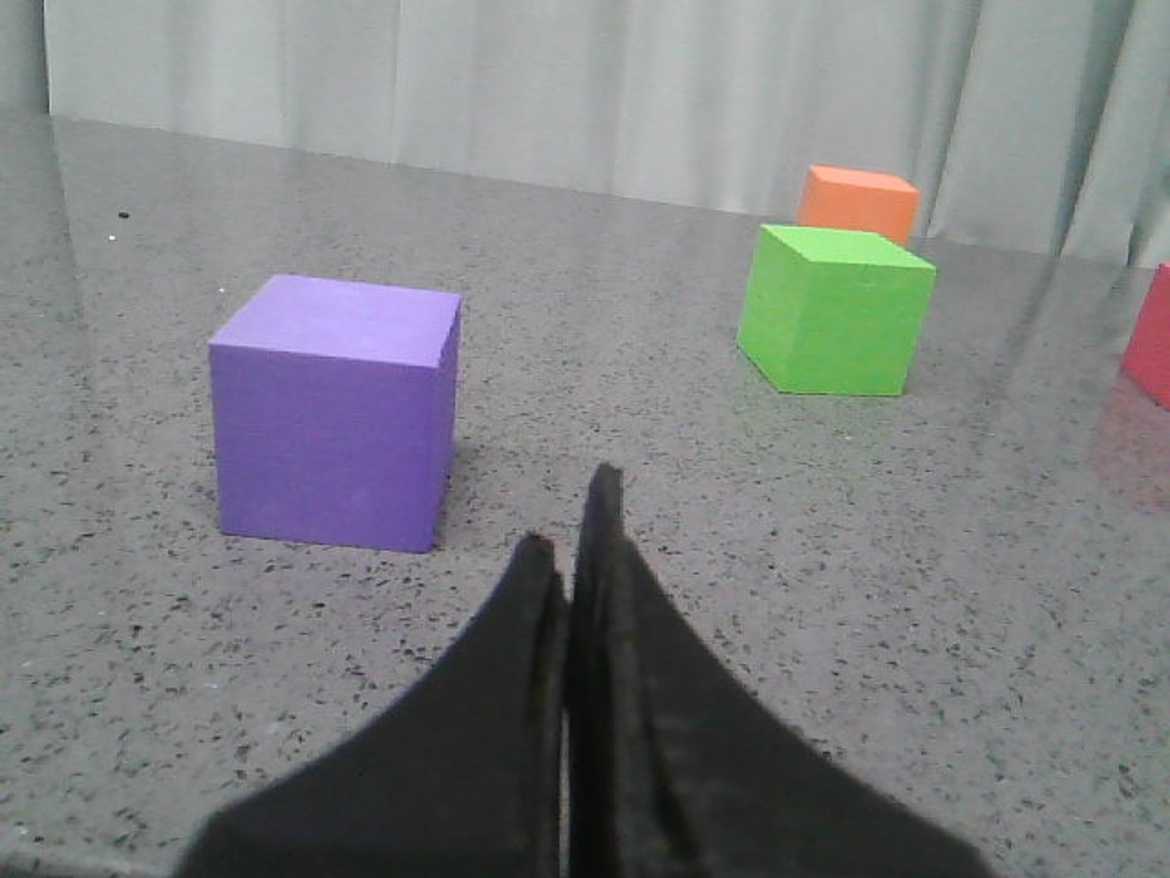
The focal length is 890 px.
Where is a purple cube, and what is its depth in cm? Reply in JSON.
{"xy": [331, 370], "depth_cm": 23.7}
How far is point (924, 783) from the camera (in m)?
0.206
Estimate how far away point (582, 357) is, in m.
0.413
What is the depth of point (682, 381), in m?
0.402
